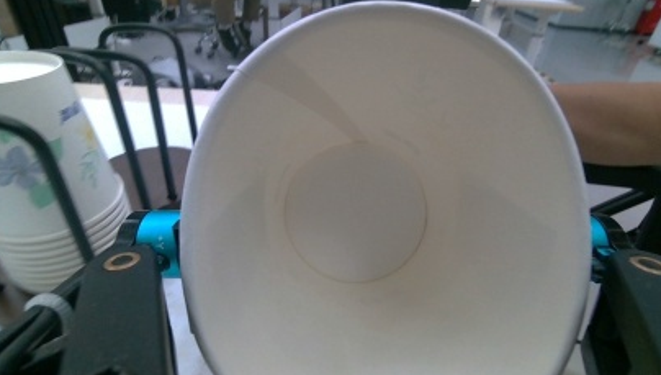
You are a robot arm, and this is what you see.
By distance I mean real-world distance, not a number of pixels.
The Euclidean distance from the spot at (583, 253) to the spot at (257, 9) measures 3.328 meters.
The Euclidean distance from the spot at (550, 64) to the spot at (578, 266) measures 3.106 meters.
The Euclidean distance from the spot at (385, 307) to the spot at (411, 293) measures 0.008 meters.
Looking through the camera, the spot at (131, 184) is about 0.308 meters away.
